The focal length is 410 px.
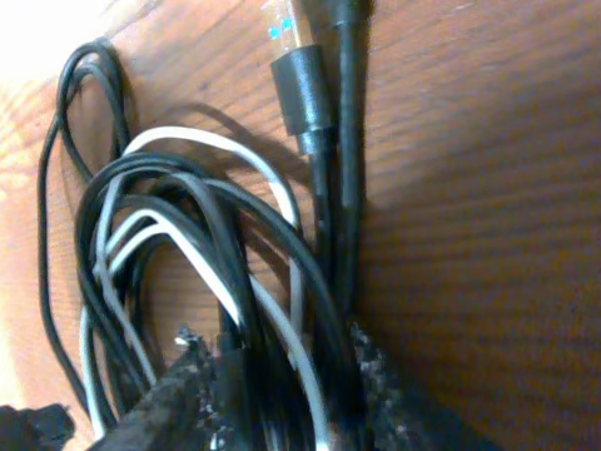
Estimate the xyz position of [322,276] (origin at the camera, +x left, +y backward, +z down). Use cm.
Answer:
(-0.5, -9.2, 1.1)

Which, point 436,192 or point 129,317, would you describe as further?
point 129,317

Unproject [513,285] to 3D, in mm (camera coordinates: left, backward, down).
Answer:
(-38, -74, 11)

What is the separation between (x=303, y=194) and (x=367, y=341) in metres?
0.04

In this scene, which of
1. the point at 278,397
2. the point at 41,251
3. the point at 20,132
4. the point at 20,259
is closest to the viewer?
the point at 278,397

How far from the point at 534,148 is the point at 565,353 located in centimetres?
3.5

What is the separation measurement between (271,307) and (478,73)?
65 mm

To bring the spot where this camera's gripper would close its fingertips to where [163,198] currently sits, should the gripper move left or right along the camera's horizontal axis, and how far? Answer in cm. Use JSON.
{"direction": "left", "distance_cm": 3.6}

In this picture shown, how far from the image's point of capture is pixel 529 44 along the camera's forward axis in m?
0.07

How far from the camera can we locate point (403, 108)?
0.09 meters

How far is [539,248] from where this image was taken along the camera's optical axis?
0.233 feet

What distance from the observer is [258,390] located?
9.3 cm

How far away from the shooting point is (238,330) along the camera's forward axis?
0.10 metres

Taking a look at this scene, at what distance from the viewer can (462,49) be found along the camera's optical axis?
0.08 metres

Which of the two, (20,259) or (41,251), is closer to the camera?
(41,251)

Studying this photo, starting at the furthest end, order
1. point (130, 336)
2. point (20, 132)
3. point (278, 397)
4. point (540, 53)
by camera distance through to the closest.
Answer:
point (20, 132), point (130, 336), point (278, 397), point (540, 53)

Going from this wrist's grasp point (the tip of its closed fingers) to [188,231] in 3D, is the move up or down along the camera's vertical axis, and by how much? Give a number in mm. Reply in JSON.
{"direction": "up", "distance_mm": 33}

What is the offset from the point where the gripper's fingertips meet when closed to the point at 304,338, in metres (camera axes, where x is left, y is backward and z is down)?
(-0.008, -0.006, -0.007)

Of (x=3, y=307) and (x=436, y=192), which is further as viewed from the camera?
(x=3, y=307)

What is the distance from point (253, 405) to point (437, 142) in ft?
0.22

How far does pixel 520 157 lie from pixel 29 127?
292 millimetres

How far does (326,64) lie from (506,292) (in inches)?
2.47

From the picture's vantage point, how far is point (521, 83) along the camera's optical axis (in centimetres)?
7.1

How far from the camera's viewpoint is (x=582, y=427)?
69 mm

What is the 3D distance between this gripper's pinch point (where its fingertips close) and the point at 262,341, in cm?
0.8

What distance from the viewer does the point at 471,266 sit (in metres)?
0.08

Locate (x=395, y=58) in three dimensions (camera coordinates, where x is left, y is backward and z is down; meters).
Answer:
(-0.019, -0.085, -0.034)
